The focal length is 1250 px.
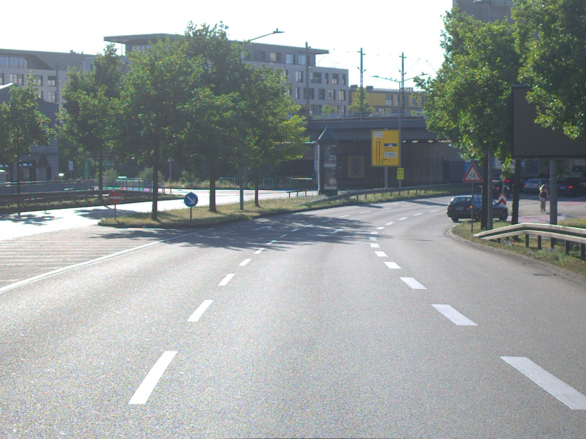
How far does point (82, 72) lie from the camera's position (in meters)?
77.3

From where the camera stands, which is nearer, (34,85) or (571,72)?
(571,72)

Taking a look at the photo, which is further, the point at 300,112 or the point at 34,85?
the point at 300,112

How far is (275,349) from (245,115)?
49.4 metres

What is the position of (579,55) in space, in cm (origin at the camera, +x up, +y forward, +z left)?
(359, 2759, -631)

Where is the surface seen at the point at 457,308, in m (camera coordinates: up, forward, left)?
(-1.24, 17.54, -2.30)

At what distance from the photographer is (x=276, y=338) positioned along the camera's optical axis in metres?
13.5

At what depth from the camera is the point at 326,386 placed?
33.5ft

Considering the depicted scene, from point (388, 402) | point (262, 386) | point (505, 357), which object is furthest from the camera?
point (505, 357)

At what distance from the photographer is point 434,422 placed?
857cm

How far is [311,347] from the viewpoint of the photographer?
42.0ft

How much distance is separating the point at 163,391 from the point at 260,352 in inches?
100

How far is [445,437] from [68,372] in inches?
154

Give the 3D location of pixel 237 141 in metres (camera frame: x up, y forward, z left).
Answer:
(3.88, 62.50, 2.74)

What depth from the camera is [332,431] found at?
8.31 meters

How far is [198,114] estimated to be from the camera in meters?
51.5

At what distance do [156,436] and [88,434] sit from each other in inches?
19.0

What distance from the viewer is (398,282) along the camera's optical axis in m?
22.4

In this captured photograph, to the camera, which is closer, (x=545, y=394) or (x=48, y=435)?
(x=48, y=435)

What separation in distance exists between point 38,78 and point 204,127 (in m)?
17.1

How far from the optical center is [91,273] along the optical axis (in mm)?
23008

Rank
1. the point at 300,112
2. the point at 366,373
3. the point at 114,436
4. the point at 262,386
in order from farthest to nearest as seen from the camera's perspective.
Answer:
the point at 300,112 > the point at 366,373 > the point at 262,386 > the point at 114,436

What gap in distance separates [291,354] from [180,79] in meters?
40.8
